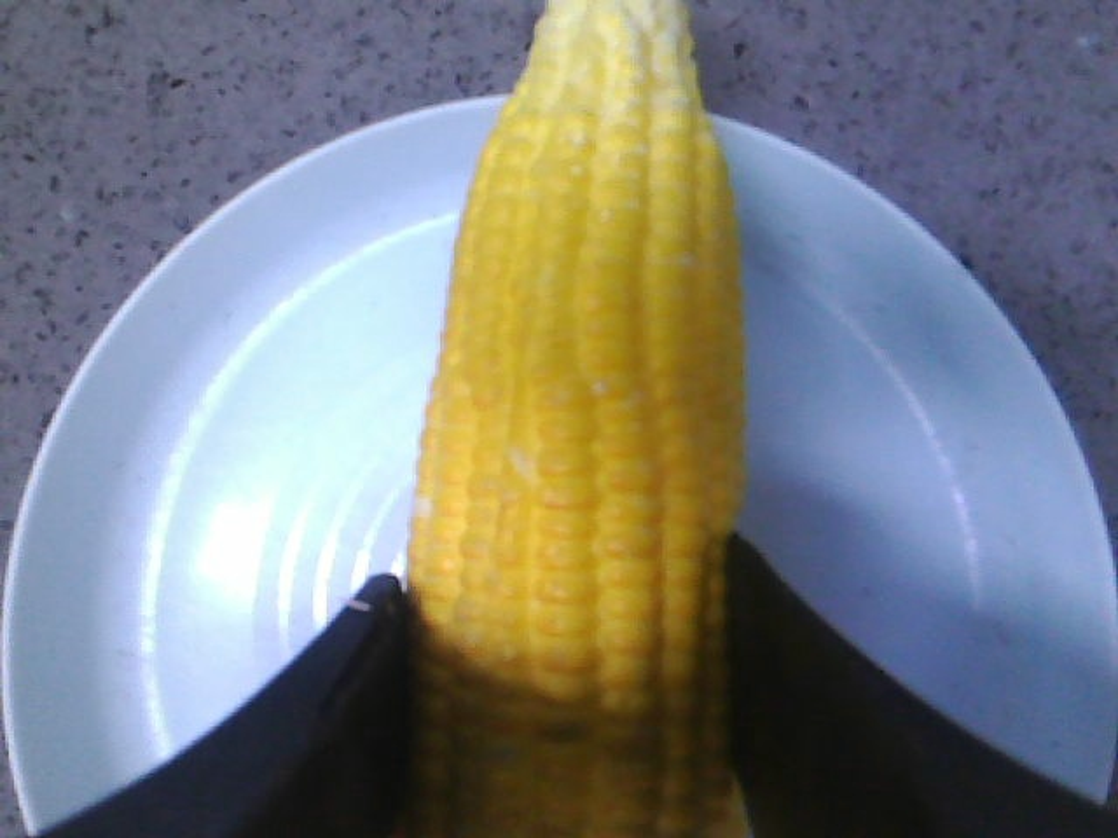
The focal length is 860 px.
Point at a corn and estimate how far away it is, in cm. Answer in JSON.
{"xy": [587, 473], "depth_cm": 10.3}
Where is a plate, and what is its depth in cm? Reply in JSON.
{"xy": [210, 522], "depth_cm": 16.5}
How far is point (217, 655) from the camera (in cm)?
16.3
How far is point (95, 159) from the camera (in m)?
0.178
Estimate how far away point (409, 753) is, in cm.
10.1
